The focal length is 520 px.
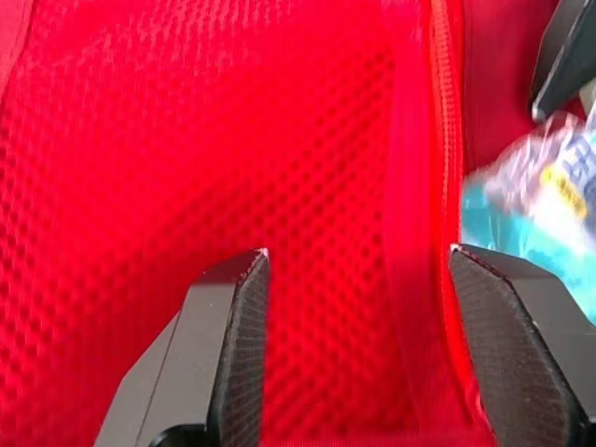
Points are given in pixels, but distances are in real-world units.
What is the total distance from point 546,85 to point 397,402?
0.291ft

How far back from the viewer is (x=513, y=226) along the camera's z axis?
0.118 m

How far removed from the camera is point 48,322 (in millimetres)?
103

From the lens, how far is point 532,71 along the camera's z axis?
5.56 inches

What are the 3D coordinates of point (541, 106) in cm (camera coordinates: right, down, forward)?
(6.4, -3.1, 13.4)

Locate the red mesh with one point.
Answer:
(206, 120)

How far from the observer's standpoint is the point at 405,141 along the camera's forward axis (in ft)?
0.413

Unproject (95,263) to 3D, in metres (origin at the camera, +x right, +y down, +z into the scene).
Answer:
(-0.041, 0.008, 0.107)

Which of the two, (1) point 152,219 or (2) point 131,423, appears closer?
(2) point 131,423

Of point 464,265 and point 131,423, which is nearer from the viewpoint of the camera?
point 131,423

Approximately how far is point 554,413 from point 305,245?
6.1 cm

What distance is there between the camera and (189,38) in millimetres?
133

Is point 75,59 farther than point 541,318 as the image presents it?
Yes

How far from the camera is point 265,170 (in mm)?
118

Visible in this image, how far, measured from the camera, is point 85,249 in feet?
0.356

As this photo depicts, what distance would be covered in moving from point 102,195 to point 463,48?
10.0 centimetres

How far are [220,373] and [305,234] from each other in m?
0.052

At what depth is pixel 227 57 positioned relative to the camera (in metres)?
0.130
